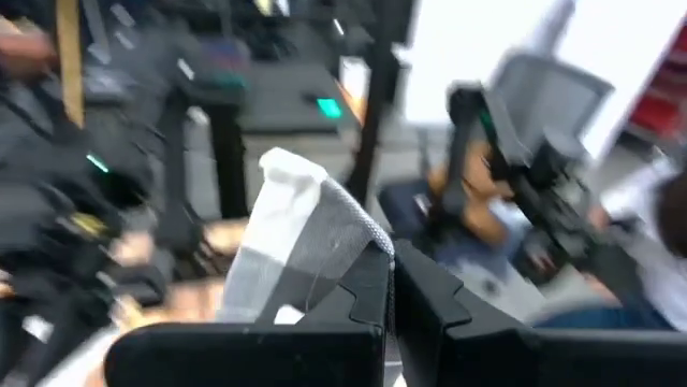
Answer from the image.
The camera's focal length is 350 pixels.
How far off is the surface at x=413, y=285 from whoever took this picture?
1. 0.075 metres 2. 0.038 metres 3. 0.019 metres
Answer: 1
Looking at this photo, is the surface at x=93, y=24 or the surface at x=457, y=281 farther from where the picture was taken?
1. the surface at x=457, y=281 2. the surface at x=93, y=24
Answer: 2
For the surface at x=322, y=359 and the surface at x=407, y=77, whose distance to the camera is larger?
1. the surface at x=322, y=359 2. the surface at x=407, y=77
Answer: 2
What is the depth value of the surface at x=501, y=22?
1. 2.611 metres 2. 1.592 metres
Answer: 1
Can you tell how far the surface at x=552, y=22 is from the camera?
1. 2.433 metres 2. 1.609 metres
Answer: 1
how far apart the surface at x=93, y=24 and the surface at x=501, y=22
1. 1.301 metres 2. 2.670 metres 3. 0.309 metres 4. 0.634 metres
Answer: 2
